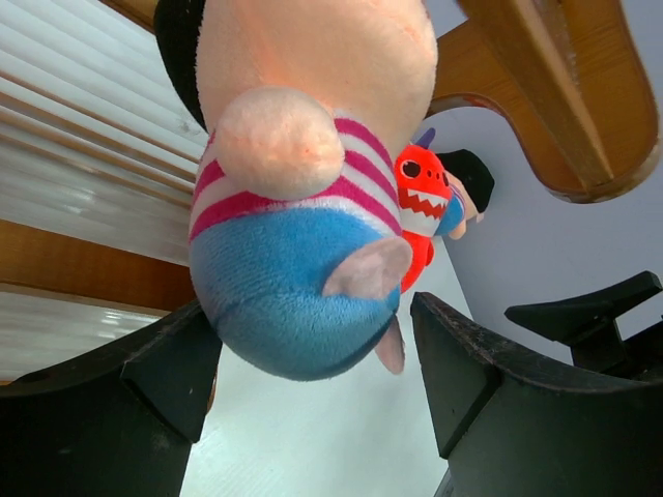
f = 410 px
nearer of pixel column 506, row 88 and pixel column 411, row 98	pixel column 411, row 98
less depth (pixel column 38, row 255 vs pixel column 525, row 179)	pixel column 38, row 255
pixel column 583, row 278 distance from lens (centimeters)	63
